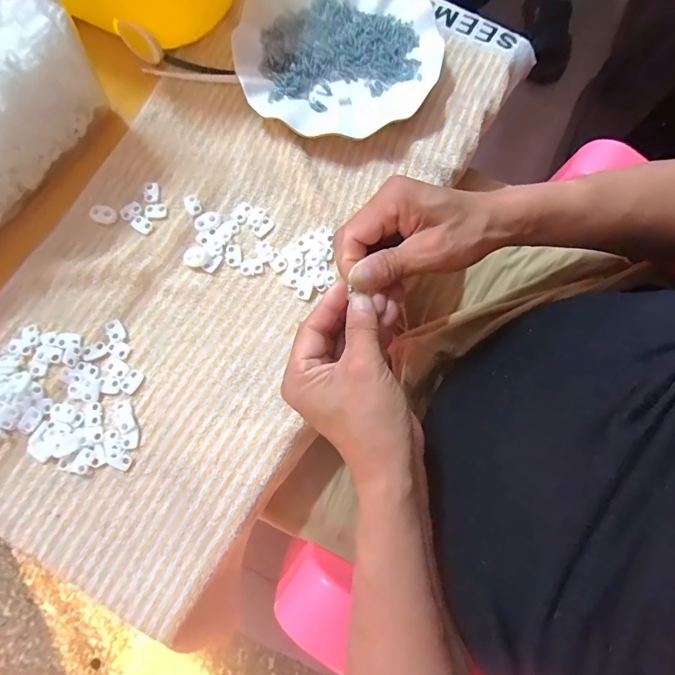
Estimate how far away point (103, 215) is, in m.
0.350
